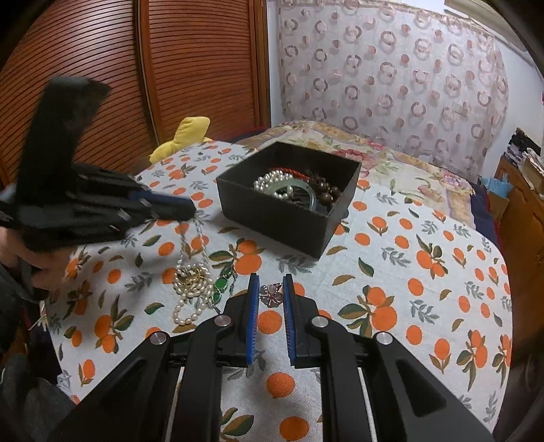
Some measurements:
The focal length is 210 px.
What's the depth of the spot at (149, 232) in this frame, in inches?

9.5 inches.

For this image, determine the depth of the black box at (272, 211). Answer in inches.

7.8 inches.

Give the depth of the floral bedspread at (391, 156) relative to the camera. Answer in inches.

40.7 inches.

Estimate the distance that separates the black box at (272, 211) and the floral bedspread at (391, 156). Answer in inches.

46.1 inches.

Say which is nearer to the lens: the spot at (312, 319) or the spot at (402, 86).

The spot at (312, 319).

Depth to the yellow cushion at (185, 136), please. Answer in inches.

22.2 inches.

How far back from the lens is the spot at (306, 279), in inches?

7.5 inches.

How far from the camera would you say the spot at (200, 343) is, in inches?

2.5 inches.

